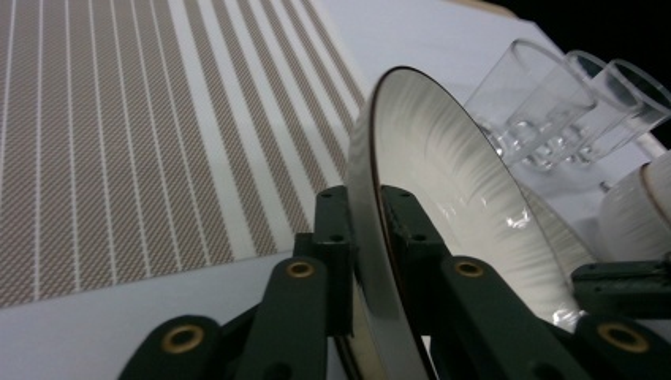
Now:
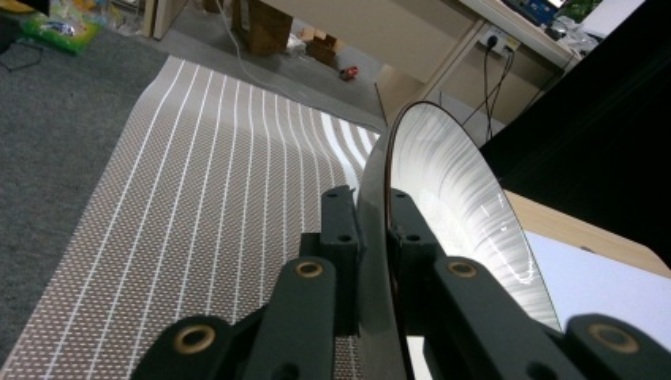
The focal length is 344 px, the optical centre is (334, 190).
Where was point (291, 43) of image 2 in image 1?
out of view
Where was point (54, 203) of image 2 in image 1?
out of view
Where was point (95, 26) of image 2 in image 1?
out of view
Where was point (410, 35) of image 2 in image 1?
out of view
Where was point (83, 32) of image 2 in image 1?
out of view
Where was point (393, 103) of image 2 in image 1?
out of view
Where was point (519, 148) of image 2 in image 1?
out of view
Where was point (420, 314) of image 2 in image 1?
on the gripper
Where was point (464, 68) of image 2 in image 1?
out of view
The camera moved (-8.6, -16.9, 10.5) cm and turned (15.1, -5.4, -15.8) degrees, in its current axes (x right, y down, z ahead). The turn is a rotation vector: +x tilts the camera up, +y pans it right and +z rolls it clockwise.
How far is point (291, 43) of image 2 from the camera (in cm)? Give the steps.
Same point in image 1: out of view, so can't triangulate
Depth ≈ 185.2 cm
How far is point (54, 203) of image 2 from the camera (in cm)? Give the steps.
Same point in image 1: out of view, so can't triangulate
Depth ≈ 78.6 cm
